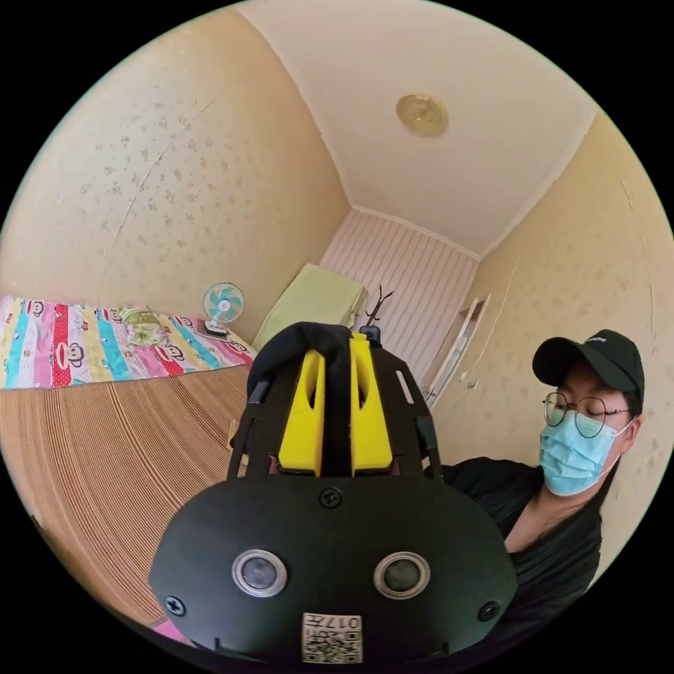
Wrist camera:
How far off is the spot at x=196, y=434 from whoever took this picture?

The spot at x=196, y=434 sits about 0.60 metres away.

If I'm looking through this camera, how far away is the spot at x=333, y=197?

Approximately 2.22 metres.

Say the depth of the spot at x=349, y=304.

Approximately 2.32 metres.

Need to know how much deeper the spot at x=382, y=316 is than the spot at x=216, y=444.

About 1.93 metres.

Is the spot at x=255, y=181 in front of the spot at x=413, y=208, as seen from the camera? Write 1 for yes and 0 for no.

1

what is distance between the spot at x=413, y=208 and the spot at x=349, y=304

Straight line: 1.53 metres.

